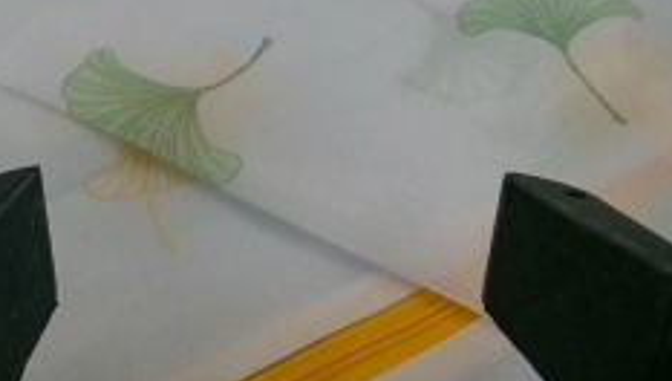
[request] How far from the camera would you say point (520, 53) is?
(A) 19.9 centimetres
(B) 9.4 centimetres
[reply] (A) 19.9 centimetres
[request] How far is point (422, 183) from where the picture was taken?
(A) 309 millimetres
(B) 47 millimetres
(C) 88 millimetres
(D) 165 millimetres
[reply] (D) 165 millimetres
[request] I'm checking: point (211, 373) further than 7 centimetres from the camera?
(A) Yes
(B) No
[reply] (A) Yes
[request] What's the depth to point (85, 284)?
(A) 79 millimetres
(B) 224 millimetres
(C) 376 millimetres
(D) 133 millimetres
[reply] (D) 133 millimetres
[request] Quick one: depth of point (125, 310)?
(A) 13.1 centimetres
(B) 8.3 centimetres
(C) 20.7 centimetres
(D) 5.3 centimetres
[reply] (A) 13.1 centimetres
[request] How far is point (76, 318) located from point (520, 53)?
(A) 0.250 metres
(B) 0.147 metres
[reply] (B) 0.147 metres
